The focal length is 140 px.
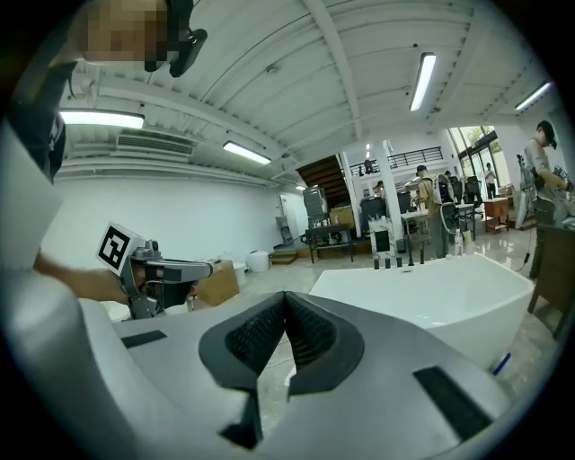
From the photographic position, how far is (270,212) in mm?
4676

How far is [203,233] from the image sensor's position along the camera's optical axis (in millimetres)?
2644

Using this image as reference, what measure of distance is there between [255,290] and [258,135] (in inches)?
111.72

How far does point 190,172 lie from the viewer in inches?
87.08

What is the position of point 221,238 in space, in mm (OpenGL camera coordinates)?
(-1589, -336, -2992)

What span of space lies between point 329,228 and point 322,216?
753 millimetres

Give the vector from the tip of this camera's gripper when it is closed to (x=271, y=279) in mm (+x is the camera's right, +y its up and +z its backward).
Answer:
(-348, -1109, -2588)

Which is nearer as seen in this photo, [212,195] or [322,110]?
[322,110]

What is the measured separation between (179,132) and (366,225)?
13.925ft

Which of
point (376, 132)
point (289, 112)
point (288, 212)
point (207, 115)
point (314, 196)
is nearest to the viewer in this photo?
point (207, 115)

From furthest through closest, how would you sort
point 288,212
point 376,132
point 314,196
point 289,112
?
1. point 288,212
2. point 314,196
3. point 376,132
4. point 289,112

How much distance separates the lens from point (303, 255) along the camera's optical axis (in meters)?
3.805

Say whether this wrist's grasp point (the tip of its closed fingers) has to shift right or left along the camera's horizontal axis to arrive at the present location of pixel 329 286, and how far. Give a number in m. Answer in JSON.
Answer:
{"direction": "right", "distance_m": 0.334}

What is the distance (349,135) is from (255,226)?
3.506m

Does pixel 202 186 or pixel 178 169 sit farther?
pixel 202 186

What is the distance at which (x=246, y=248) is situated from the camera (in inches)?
140.73

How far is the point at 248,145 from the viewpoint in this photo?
255.3 cm

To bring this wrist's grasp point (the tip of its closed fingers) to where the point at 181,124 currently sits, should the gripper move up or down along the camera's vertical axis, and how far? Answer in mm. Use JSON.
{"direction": "up", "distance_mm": 1531}

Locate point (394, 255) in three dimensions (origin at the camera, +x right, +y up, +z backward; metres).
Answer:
(2.129, -0.629, -2.274)

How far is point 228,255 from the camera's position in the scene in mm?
2919

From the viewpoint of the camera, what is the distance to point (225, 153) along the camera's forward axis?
2.577 meters

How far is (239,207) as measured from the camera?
140.61 inches

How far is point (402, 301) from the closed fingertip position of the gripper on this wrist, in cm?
108.9

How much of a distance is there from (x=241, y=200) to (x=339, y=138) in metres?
3.043

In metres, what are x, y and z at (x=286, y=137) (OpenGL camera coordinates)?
(-0.056, 1.833, -2.584)

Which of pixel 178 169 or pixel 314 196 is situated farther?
pixel 314 196

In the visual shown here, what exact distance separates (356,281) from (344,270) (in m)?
0.196
